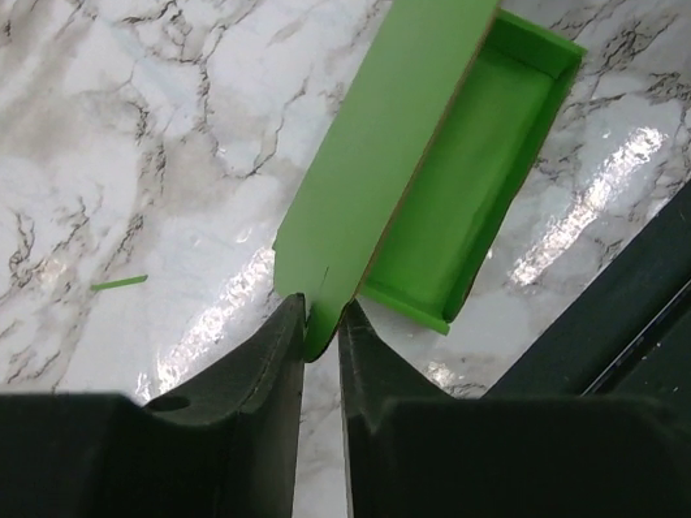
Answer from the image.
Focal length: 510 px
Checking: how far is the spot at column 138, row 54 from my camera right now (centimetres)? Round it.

24 centimetres

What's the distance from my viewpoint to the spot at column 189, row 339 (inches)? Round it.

9 inches

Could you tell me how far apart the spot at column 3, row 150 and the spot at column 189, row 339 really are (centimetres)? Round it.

13 centimetres

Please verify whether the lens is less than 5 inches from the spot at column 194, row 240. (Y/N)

N

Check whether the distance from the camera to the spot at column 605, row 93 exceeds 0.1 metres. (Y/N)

Y

